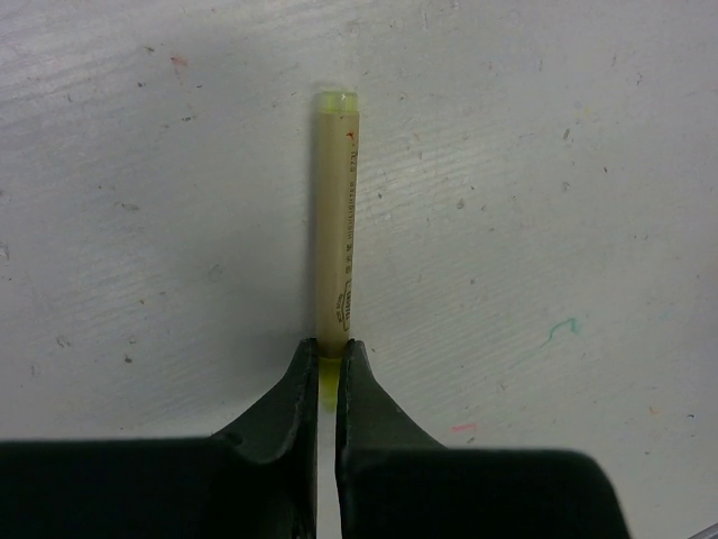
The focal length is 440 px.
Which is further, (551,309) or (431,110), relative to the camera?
(551,309)

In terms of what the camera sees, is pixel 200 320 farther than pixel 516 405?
No

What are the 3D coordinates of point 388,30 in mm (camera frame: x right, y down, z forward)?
(6, -67, 121)

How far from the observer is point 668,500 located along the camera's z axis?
0.274 m

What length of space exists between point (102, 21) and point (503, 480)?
125mm

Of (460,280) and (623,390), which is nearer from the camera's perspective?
(460,280)

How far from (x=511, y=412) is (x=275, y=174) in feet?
0.486

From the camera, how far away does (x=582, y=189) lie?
160 mm

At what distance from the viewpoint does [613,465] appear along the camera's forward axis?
24.0 cm

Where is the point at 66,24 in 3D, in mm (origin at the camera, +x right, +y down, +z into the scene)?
(-70, -58, 101)

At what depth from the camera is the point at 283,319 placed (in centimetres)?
14.6

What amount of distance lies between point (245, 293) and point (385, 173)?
0.058 m

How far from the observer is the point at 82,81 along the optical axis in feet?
0.346

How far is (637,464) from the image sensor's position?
247 mm

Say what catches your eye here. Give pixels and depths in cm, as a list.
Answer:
- pale yellow pen [334, 225]: 13.0 cm

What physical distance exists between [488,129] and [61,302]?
13.9cm

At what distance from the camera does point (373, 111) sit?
0.128 m

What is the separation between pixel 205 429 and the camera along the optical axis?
0.508 ft
